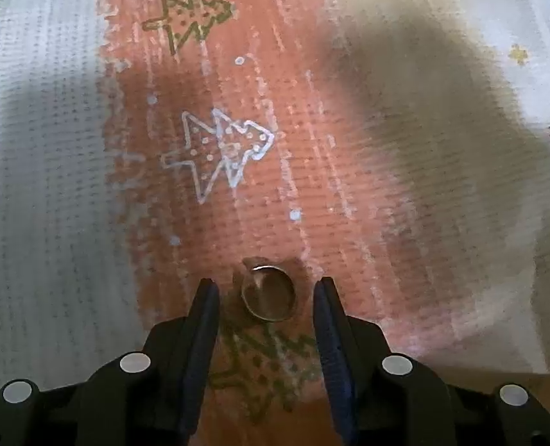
depth of the spot at [200, 440]: 12.0 centimeters.
the spot at [52, 202] distance from viewpoint: 13.2 centimeters.
depth order the spot at [76, 31] vs the spot at [498, 395] - farther: The spot at [76, 31].
